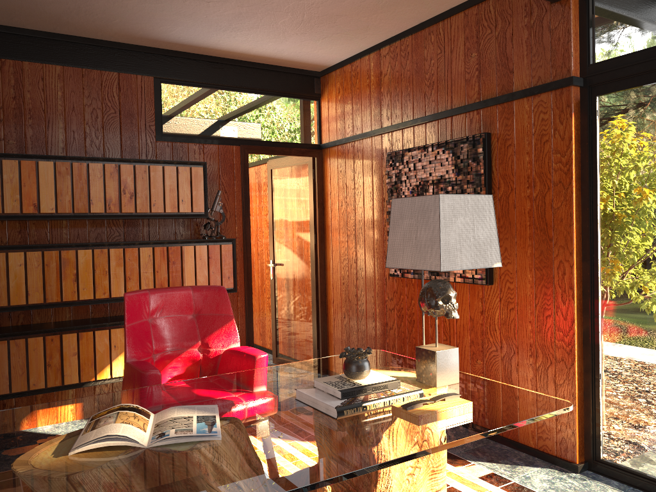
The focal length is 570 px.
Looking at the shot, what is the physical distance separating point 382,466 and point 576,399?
176cm

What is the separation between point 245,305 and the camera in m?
4.45

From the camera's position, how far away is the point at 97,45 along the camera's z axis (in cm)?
385

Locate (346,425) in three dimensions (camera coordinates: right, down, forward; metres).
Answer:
(0.06, 0.56, 1.78)

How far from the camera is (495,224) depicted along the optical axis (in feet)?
7.08

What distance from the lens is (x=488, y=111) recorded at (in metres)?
3.26

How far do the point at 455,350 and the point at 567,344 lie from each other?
0.98 metres

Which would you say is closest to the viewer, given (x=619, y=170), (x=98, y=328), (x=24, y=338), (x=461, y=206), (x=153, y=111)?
(x=461, y=206)

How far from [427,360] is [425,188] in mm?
1672

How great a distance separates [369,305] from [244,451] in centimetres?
279

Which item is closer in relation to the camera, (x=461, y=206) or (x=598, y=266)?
(x=461, y=206)

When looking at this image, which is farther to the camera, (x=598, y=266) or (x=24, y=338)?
(x=24, y=338)

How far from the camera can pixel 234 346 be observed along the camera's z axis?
3049 millimetres

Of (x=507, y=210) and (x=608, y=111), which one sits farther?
(x=507, y=210)

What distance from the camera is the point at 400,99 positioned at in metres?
3.92

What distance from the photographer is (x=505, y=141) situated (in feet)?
10.4

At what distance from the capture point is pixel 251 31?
3.77m

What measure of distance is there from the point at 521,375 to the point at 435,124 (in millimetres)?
1616

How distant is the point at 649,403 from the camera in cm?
262

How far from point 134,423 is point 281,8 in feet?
8.49

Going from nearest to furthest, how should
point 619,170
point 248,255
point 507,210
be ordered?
point 619,170, point 507,210, point 248,255

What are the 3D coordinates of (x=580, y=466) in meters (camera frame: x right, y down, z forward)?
(1.26, 1.10, 2.84)

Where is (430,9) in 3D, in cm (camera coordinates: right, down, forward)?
(62, -144, 347)
